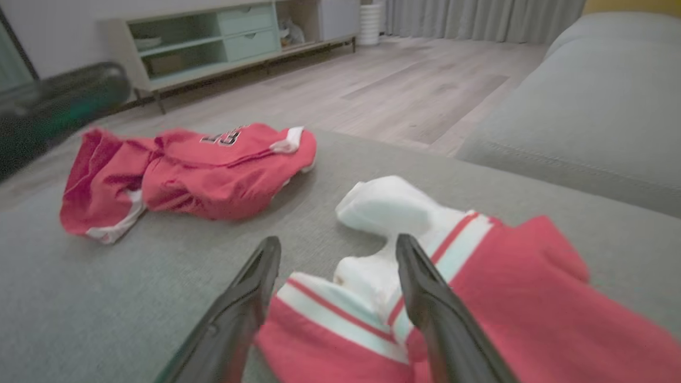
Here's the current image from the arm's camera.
Q1. Is the surface at (163, 226) less than 30 centimeters away from where the picture was taken?
A1. Yep.

Q2. Does the surface at (644, 173) or the surface at (153, 60) sit farther from the camera?
A2. The surface at (153, 60).

Q3. How far does the surface at (329, 63) lie from the point of view of this shot?
A3. Around 256.6 centimeters.

Q4. How far does the surface at (573, 326) lie from the point of view of this shot?
A4. Around 10.5 centimeters.

Q5. How far from the surface at (153, 60) is the surface at (83, 309)?
A5. Around 208.9 centimeters.

Q6. What distance separates the surface at (302, 147) from the camera?
A6. Around 28.6 centimeters.

